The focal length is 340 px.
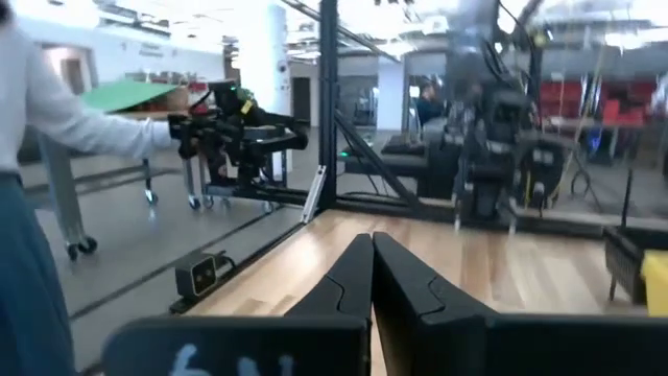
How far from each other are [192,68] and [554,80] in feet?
15.521

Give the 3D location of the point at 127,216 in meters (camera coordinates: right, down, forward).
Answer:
(-2.162, 0.282, 3.432)

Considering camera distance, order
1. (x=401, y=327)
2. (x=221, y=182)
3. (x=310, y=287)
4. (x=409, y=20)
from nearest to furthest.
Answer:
(x=401, y=327) < (x=310, y=287) < (x=221, y=182) < (x=409, y=20)

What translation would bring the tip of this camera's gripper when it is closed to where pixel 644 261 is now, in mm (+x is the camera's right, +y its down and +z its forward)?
(281, 51, 211)

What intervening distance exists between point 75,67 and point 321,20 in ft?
15.170

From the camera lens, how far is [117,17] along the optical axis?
4159 millimetres

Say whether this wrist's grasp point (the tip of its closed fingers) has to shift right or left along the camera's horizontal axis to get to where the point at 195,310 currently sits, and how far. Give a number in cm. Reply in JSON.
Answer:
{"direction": "left", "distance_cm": 19.6}

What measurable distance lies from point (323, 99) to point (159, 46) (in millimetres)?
4667

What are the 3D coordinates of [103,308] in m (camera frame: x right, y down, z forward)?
(-1.349, 0.685, 1.917)

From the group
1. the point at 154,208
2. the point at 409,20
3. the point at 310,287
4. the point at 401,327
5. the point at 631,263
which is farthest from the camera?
the point at 409,20

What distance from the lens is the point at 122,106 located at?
2734mm

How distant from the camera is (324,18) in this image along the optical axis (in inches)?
29.28

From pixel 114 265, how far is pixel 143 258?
189 mm

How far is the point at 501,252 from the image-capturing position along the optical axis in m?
0.609

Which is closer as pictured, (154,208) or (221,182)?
(221,182)

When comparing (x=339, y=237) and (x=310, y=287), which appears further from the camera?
(x=339, y=237)

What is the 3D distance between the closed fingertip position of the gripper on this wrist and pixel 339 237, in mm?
568

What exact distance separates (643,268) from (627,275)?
60 millimetres

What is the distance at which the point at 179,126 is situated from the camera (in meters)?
0.764

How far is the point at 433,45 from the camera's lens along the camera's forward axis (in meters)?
4.121

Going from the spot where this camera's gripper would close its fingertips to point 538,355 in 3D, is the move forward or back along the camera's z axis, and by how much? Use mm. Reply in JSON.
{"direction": "back", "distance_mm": 73}

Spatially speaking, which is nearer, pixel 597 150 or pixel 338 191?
pixel 338 191

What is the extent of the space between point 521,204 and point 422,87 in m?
3.809

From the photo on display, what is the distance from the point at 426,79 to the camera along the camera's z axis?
4.219 m

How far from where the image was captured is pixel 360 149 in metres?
0.800

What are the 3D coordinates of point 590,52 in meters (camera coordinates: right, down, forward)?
(2.914, -1.583, 3.885)

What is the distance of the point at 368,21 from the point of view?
4.183 m
